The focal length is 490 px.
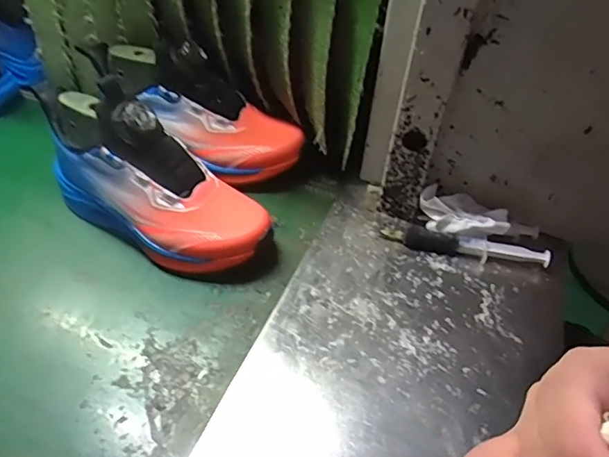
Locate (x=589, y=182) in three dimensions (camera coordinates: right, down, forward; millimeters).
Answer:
(271, -44, 471)

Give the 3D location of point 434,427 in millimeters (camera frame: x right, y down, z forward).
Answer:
(95, 146, 363)

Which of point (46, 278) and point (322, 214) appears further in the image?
point (322, 214)

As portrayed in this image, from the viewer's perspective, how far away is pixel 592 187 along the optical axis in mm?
472

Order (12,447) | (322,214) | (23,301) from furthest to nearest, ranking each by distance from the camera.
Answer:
(322,214)
(23,301)
(12,447)

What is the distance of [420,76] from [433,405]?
0.868 ft

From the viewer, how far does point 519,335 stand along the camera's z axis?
0.428 m

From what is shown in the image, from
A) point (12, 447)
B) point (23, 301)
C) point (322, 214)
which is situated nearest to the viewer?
point (12, 447)

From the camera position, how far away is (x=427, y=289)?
45.8 cm

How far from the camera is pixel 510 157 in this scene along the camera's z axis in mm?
488

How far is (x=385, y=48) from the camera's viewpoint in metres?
0.449

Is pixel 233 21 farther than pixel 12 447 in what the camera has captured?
Yes

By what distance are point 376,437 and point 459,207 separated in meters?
0.244

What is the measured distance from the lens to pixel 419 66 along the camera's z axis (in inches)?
16.14

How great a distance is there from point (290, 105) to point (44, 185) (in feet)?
0.965

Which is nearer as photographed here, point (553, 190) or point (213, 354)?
point (213, 354)

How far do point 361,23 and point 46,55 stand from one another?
41.3cm

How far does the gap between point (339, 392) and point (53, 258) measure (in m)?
0.324

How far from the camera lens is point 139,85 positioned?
0.549 m

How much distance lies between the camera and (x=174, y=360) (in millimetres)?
424

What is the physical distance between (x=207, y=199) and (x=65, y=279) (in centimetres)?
16.4

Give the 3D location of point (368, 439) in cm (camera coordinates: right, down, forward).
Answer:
(4.6, 15.1, 35.3)

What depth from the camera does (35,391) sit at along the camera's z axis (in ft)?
1.321
